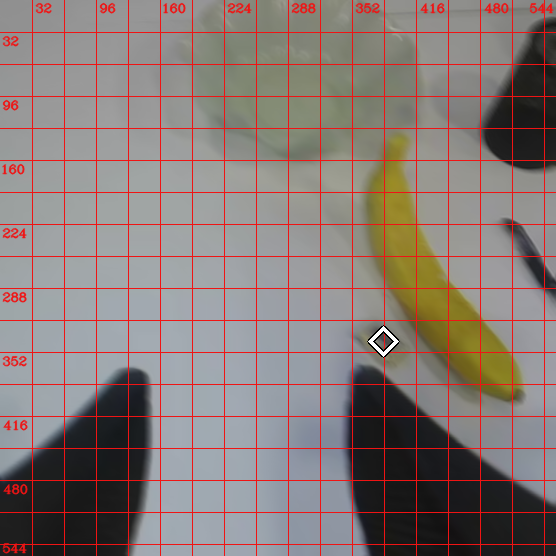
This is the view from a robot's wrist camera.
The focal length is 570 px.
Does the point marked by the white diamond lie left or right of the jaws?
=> right
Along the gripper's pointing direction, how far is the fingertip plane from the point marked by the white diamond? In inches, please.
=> 10.8 in
